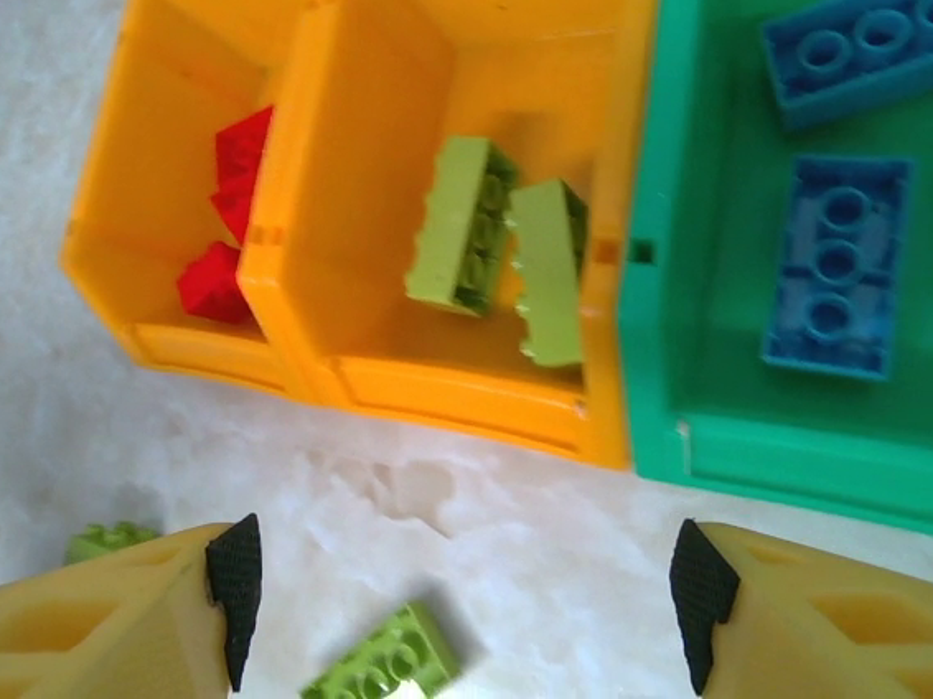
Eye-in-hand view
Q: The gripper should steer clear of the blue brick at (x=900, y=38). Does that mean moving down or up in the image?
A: Down.
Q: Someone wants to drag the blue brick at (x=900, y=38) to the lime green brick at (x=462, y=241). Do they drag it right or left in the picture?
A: Left.
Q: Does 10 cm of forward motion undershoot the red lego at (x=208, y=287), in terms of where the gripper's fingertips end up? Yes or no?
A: Yes.
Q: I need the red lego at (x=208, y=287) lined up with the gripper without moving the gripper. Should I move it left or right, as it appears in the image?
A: Right.
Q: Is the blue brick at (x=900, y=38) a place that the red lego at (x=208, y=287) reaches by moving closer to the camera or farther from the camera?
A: Closer.
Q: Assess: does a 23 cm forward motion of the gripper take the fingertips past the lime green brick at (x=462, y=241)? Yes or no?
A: Yes.
